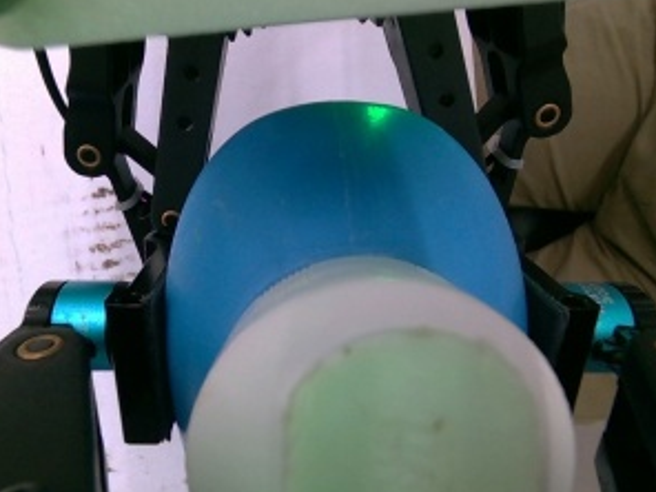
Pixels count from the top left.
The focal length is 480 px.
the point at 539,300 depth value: 90mm
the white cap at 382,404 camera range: 58mm
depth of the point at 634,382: 71mm
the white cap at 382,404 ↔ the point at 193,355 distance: 36mm
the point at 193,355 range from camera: 79mm
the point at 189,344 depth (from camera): 80mm
